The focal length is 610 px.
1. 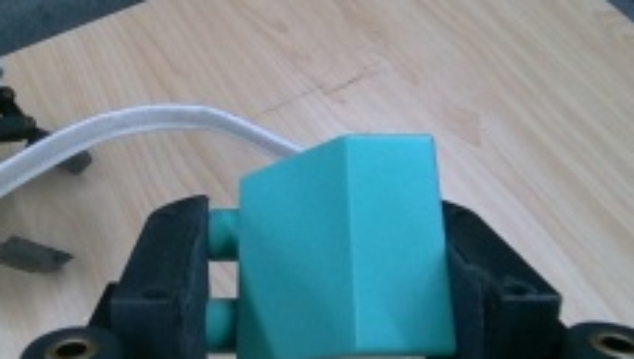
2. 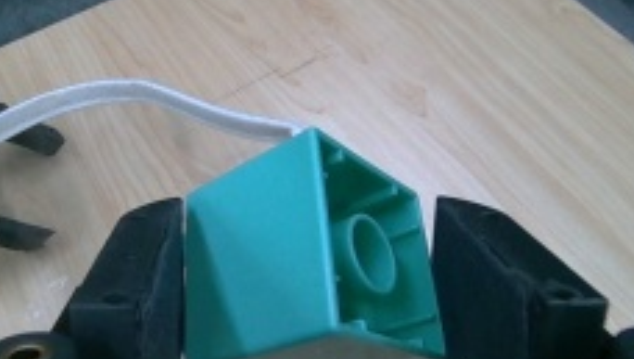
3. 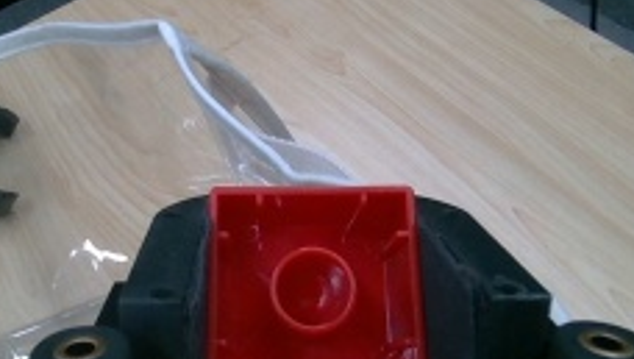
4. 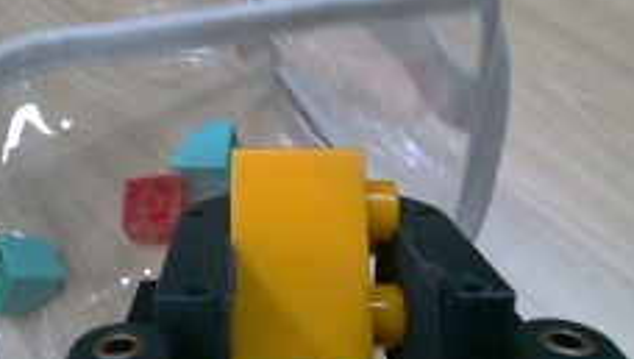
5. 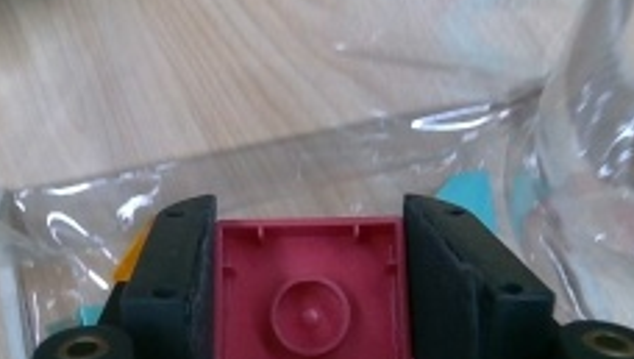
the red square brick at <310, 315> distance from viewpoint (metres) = 0.092
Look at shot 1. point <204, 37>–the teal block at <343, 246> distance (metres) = 0.419
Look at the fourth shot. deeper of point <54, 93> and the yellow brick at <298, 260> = point <54, 93>
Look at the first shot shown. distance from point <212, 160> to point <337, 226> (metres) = 0.338
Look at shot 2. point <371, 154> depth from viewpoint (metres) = 0.439
